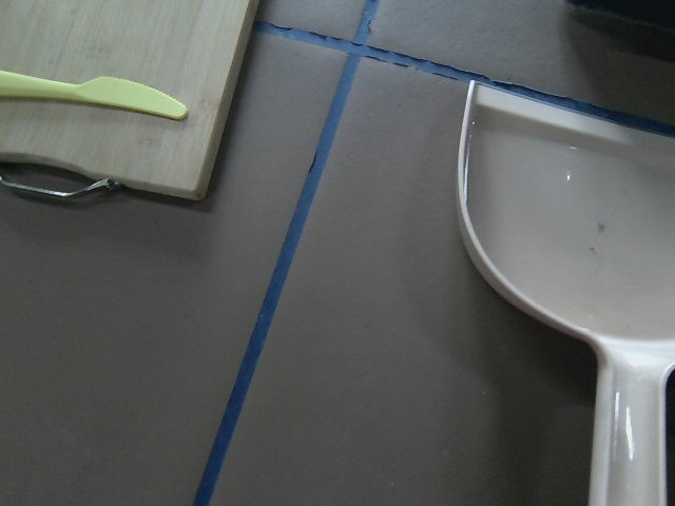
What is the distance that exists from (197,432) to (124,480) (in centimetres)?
5.5

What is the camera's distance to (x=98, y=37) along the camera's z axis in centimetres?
36.5

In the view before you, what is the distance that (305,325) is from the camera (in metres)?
0.33

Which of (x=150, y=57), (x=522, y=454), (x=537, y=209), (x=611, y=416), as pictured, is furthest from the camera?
(x=150, y=57)

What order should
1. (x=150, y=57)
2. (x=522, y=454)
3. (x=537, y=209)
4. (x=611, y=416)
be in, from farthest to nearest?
(x=150, y=57) → (x=537, y=209) → (x=522, y=454) → (x=611, y=416)

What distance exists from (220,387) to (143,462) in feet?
0.22

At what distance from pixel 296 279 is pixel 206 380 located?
8.9 centimetres

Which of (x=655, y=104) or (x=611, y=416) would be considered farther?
(x=655, y=104)

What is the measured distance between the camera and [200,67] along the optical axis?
0.36 meters

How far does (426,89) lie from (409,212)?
0.10m

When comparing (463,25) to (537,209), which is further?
(463,25)

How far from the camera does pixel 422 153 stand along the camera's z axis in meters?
0.35

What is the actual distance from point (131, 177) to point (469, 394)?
27.2 centimetres

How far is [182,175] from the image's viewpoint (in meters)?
0.34

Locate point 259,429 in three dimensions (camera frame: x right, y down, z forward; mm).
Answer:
(-50, 112, 317)

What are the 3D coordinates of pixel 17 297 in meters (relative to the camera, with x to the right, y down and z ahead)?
(-0.225, 0.029, 0.343)

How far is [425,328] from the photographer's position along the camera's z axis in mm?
325

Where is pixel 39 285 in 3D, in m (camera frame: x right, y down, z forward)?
(-0.210, 0.021, 0.344)

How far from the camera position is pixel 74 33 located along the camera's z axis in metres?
0.37

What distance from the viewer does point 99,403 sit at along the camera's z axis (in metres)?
0.33

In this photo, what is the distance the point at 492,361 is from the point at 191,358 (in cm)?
19.8

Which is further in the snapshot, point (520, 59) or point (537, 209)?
point (520, 59)

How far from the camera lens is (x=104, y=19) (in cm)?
36.8
